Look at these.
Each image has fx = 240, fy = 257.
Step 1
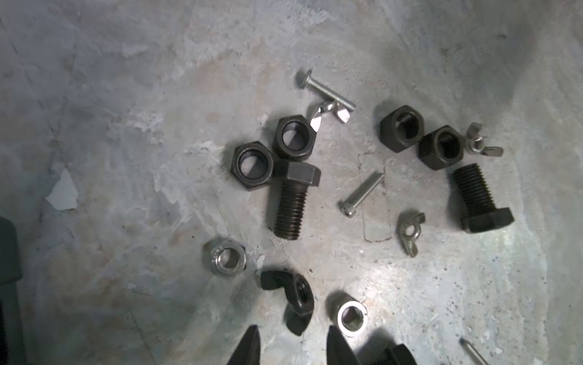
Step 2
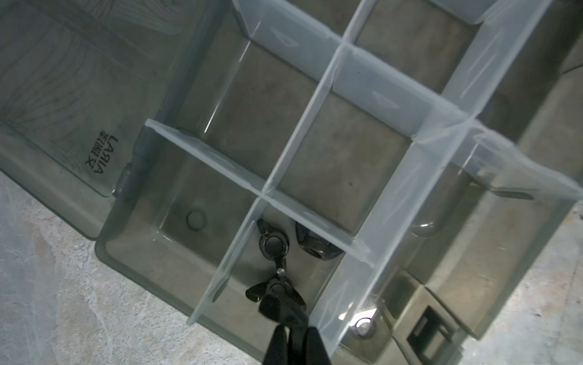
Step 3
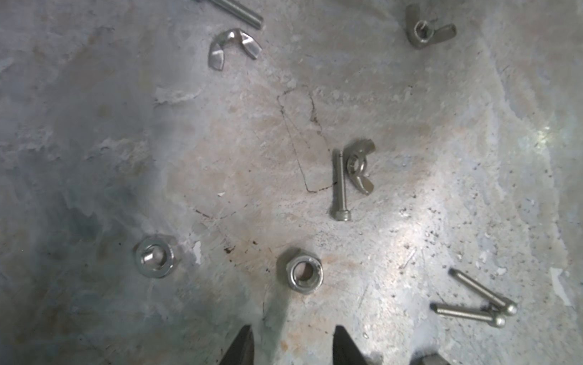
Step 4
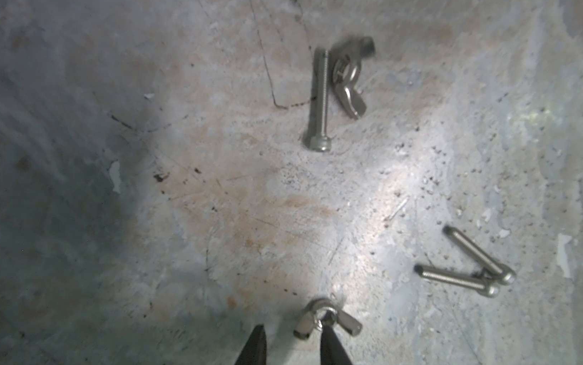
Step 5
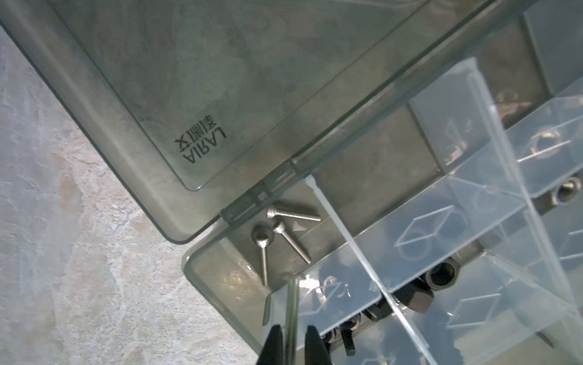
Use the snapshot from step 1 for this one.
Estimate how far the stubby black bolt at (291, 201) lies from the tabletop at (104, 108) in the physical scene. 11.7 cm
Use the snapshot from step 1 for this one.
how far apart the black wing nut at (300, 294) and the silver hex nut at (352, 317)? 4.1 cm
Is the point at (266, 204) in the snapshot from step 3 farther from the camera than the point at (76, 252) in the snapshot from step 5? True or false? False
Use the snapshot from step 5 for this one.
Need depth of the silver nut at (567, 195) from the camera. 15.3 cm
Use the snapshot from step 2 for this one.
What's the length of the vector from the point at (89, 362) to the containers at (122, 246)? 11.9 cm
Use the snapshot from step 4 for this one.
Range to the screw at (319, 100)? 9.8 cm
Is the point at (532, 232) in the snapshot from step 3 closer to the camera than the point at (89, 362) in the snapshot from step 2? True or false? True
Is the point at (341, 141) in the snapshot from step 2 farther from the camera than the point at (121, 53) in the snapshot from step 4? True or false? True
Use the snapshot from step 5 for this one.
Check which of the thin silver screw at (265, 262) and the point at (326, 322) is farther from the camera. The thin silver screw at (265, 262)
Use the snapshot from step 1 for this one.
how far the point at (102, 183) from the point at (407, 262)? 18.9 cm
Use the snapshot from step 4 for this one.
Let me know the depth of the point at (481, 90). 10.3 cm
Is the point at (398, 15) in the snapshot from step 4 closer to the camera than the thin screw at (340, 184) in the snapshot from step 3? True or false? True
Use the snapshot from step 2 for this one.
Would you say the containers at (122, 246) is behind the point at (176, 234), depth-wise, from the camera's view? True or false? False
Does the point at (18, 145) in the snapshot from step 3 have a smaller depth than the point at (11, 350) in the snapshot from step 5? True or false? True
